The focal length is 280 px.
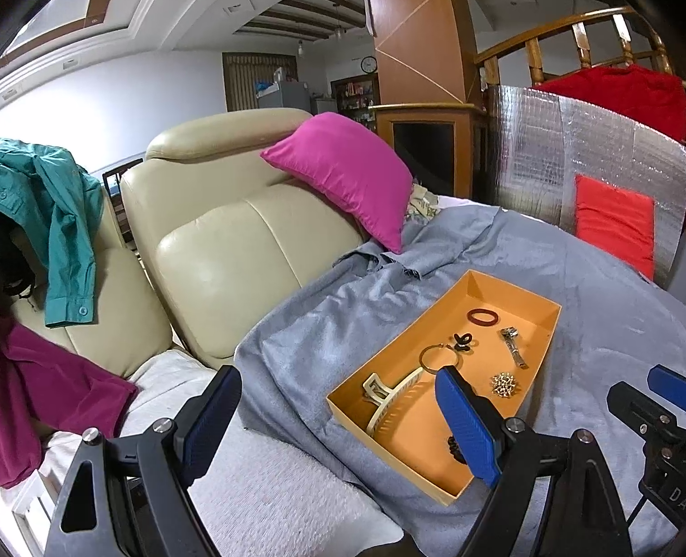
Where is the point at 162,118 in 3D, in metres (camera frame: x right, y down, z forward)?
(-2.455, -2.266, 2.717)

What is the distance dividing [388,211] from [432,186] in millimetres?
538

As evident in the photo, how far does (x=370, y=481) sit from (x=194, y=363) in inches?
15.87

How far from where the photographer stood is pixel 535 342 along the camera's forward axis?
379mm

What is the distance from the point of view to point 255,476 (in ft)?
0.877

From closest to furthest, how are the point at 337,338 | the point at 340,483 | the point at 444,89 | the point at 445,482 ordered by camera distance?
the point at 445,482 < the point at 340,483 < the point at 337,338 < the point at 444,89

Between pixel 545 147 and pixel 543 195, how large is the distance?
216 mm

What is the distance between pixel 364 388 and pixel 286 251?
0.341 meters

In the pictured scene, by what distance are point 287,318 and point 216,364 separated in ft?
0.630

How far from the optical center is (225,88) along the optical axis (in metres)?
3.291

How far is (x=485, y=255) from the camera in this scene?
2.273 ft

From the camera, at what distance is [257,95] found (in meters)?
3.751

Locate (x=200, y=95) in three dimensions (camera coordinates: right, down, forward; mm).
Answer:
(-2085, -2775, 3027)

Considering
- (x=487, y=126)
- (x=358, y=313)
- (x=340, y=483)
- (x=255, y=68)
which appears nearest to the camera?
(x=340, y=483)

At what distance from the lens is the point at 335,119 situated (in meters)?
0.681

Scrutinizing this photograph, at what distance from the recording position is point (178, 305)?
48.2cm

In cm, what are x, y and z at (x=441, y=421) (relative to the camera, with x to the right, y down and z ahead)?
(13.2, 18.7, 31.0)

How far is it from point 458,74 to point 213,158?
90.0 centimetres

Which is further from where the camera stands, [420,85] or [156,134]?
[156,134]

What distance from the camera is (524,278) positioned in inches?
22.79

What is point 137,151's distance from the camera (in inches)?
102.29

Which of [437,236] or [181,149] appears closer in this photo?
[181,149]

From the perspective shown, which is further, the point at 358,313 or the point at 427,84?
the point at 427,84
